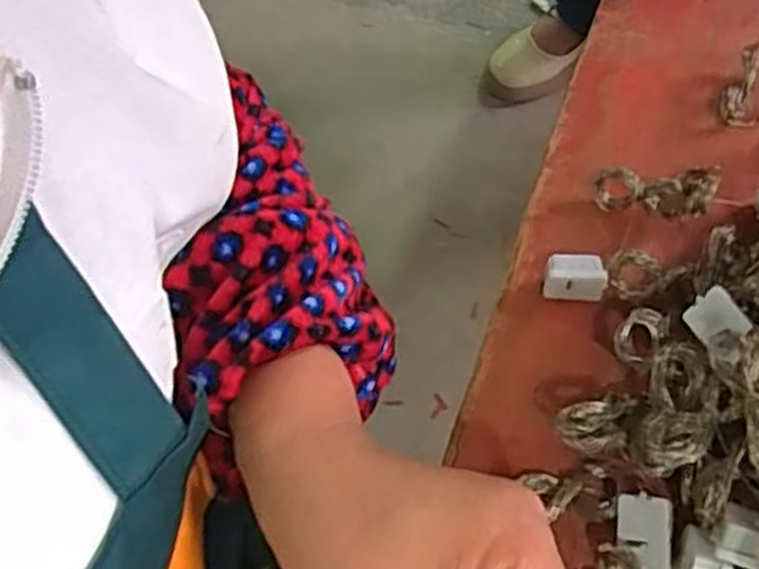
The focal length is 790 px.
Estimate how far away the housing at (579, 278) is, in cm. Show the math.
Opposite edges: (542, 279), (607, 279)
Real size ≈ 3.0 cm
Size in the image = 607 − 542 = 65 px
Distance from the camera = focal length × real size ÷ size in the image = 790 × 3.0 ÷ 65 = 36.5 cm
